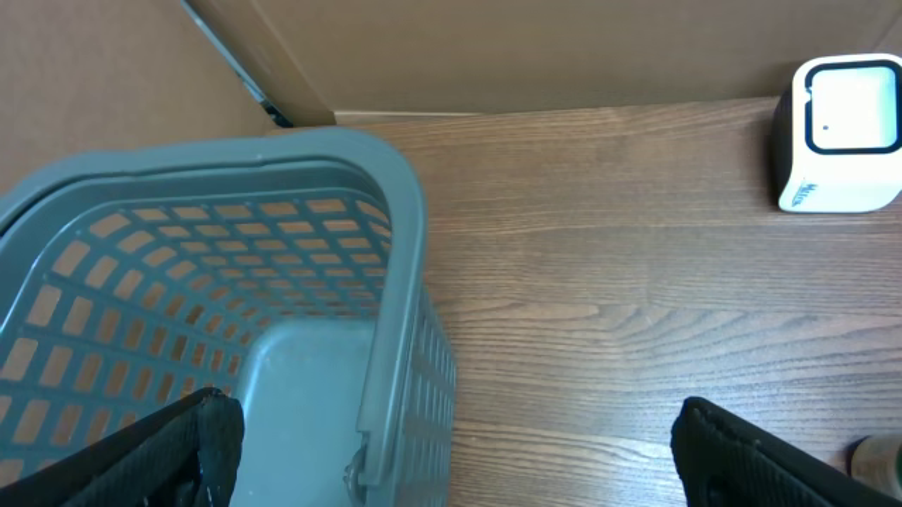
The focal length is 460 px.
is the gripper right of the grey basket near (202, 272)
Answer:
yes
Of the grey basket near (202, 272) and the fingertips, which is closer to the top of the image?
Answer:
the grey basket near (202, 272)
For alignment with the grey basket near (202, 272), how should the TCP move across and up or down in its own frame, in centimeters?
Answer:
left: 22 centimetres, down: 12 centimetres
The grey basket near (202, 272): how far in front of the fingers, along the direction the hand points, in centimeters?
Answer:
roughly 28 centimetres
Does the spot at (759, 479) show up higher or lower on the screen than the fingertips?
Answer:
lower
